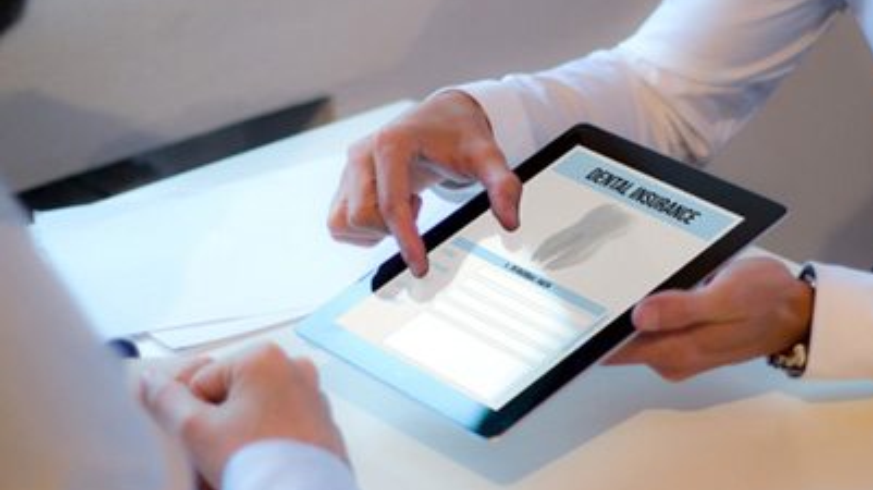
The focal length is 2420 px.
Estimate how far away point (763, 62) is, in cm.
170.7
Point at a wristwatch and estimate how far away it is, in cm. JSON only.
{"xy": [797, 349], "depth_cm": 139.1}
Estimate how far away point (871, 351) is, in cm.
137.5
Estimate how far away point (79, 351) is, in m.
1.014
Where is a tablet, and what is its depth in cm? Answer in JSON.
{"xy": [540, 277], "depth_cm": 138.5}
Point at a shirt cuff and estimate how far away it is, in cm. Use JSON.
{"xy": [281, 484], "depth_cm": 117.7}
